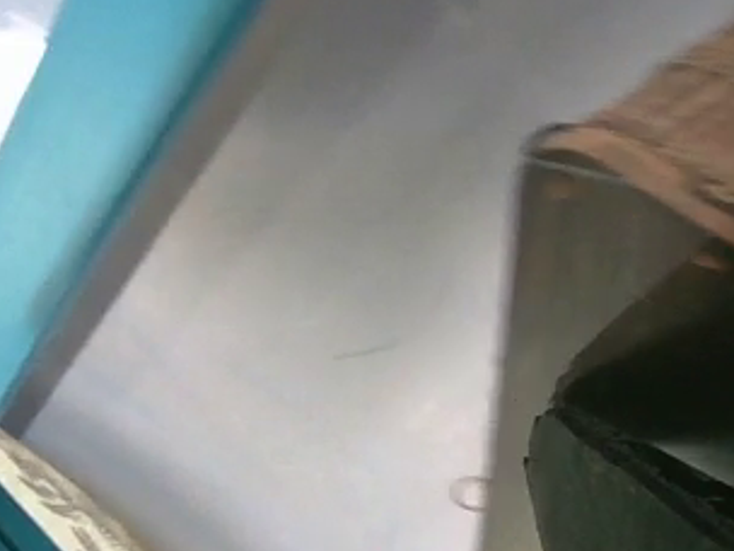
Question: Which is nearer to us in this shot, point column 218, row 228 or point column 131, row 1?
Answer: Point column 131, row 1

Question: Camera-to-point column 674, row 175 range?
Answer: About 0.118 m

Question: how much further is point column 237, row 431 than point column 708, row 129 from the cam
Answer: About 0.086 m

Question: Please identify which of point column 274, row 112 and point column 602, row 351 is nearest the camera.
Answer: Point column 602, row 351

